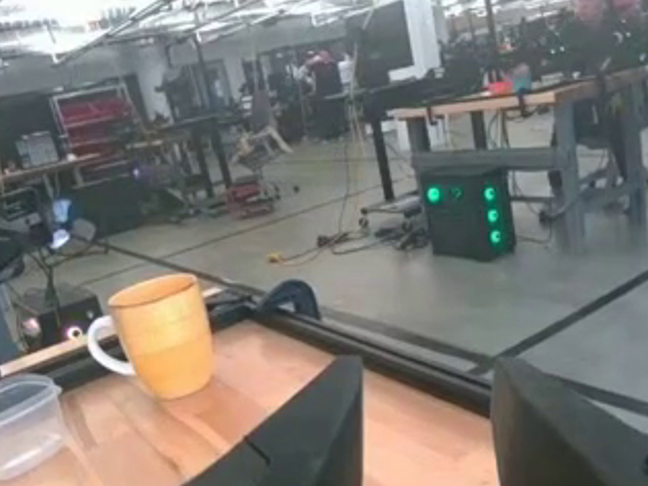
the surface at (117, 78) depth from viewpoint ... 18 feet
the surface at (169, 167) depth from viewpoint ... 18 feet
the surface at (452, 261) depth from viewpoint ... 12 feet
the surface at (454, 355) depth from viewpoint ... 9 feet
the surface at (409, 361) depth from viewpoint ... 2 feet
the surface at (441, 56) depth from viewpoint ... 14 feet
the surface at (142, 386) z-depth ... 2 feet
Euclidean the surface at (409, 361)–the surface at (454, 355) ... 7 feet
